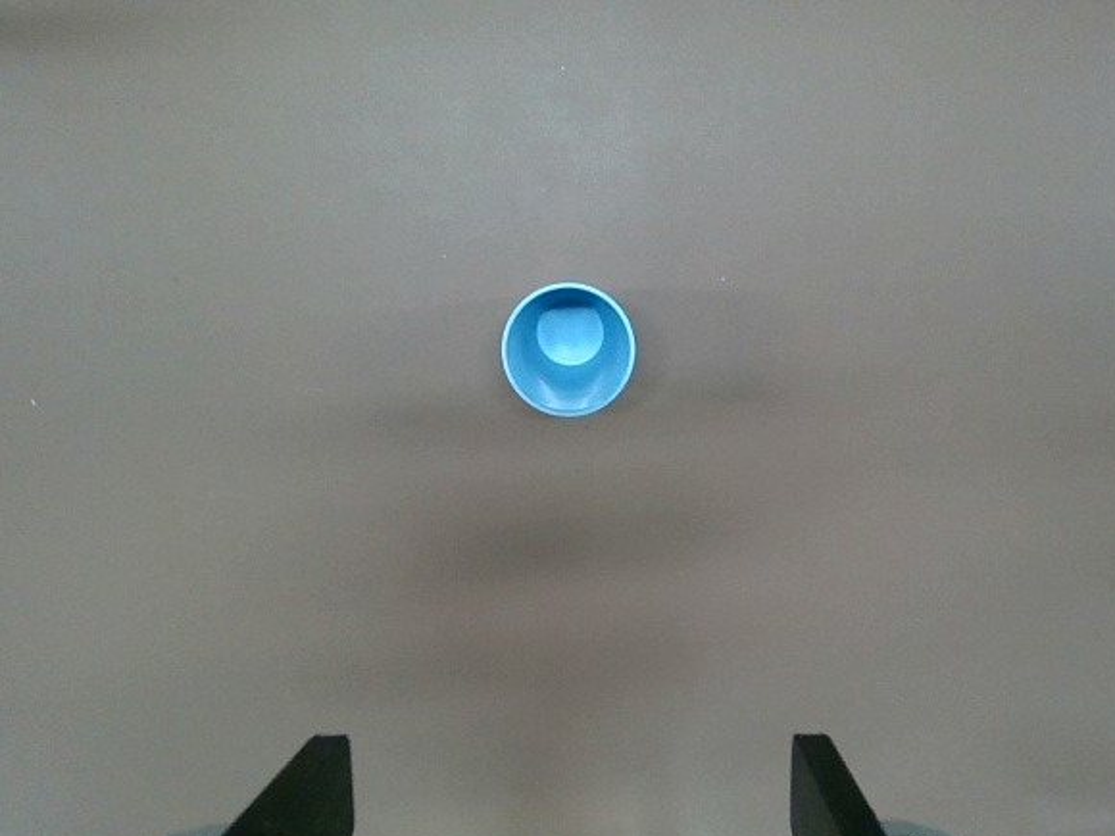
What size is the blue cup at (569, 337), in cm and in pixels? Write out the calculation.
Actual span ~ 8.9 cm
Edges: (569, 283), (569, 416)
Span in pixels = 416 - 283 = 133 px
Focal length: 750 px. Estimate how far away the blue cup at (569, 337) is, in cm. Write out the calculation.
Distance from the camera = focal length * actual span / span in pixels = 750 * 8.9 / 133 = 50.2 cm
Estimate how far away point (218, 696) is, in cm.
59.4
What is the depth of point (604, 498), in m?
0.57
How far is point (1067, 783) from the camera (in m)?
0.68
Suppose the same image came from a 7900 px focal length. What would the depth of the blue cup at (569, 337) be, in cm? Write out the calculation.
Distance from the camera = focal length * actual span / span in pixels = 7900 * 8.9 / 133 = 528.6 cm
